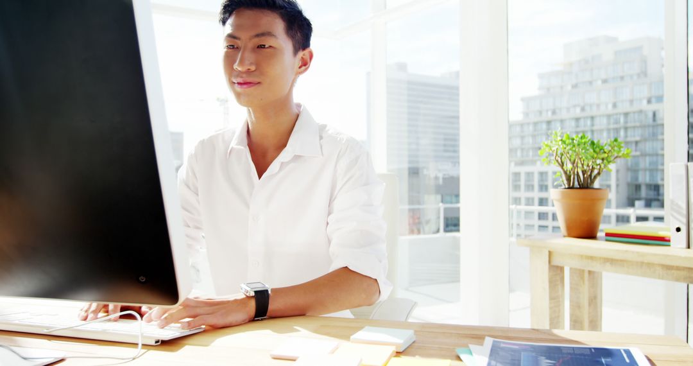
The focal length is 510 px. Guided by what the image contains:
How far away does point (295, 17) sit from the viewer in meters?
1.51

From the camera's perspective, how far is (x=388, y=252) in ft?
5.40

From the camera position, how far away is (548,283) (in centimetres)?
203

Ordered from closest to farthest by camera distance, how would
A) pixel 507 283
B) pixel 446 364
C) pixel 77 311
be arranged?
pixel 446 364 → pixel 77 311 → pixel 507 283

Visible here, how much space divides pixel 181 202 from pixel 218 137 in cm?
23

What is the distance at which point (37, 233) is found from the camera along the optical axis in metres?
0.63

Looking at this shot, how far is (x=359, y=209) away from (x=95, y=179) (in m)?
0.79

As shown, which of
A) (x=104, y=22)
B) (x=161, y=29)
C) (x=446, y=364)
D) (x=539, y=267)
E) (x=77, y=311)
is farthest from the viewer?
(x=161, y=29)

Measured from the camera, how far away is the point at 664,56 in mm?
2109

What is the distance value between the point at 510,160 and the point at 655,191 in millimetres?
721

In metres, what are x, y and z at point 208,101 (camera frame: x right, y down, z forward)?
(-0.94, -0.56, 3.48)

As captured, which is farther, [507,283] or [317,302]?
[507,283]

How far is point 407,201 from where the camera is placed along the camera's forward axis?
3.56 meters

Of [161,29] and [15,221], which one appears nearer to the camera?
[15,221]

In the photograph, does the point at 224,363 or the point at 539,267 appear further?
the point at 539,267

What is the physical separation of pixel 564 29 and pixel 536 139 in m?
0.55

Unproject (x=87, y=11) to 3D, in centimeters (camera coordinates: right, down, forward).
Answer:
(-28, -19, 55)

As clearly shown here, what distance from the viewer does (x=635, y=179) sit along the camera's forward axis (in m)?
2.23

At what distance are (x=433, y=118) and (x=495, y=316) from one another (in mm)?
1292

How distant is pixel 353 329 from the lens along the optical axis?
0.85 metres

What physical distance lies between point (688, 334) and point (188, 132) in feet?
9.75

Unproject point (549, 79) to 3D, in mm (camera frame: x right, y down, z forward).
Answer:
(1029, -522, 2578)

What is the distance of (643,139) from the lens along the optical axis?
86.7 inches
